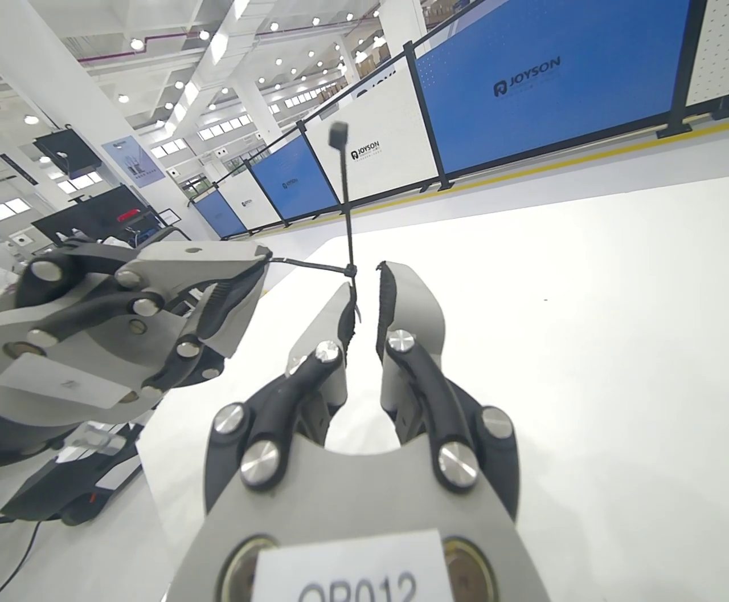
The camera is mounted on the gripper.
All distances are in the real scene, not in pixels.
how far apart the point at (147,62) and the point at (587,98)
around 22.6 ft
How much larger is the depth of the point at (147,62) than that of the point at (361,194)?
around 6.2 ft
From this vantage point, how far off is the point at (113,212)?
around 9.8 ft
Estimate how far from the lens the point at (99,535) is.
around 3.6 ft
How far away does the point at (587,98) sit from the point where this was shot?
around 5.0 ft
